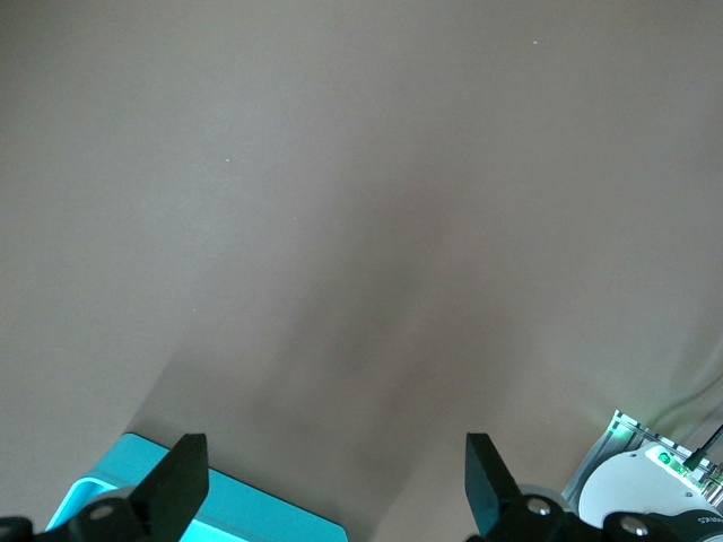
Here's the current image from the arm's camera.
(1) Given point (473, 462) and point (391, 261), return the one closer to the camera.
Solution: point (473, 462)
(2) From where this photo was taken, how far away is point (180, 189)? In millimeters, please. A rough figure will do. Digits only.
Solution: 457
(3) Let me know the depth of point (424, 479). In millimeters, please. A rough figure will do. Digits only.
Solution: 575
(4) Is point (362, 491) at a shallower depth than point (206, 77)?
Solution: no
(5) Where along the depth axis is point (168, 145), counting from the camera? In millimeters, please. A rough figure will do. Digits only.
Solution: 448
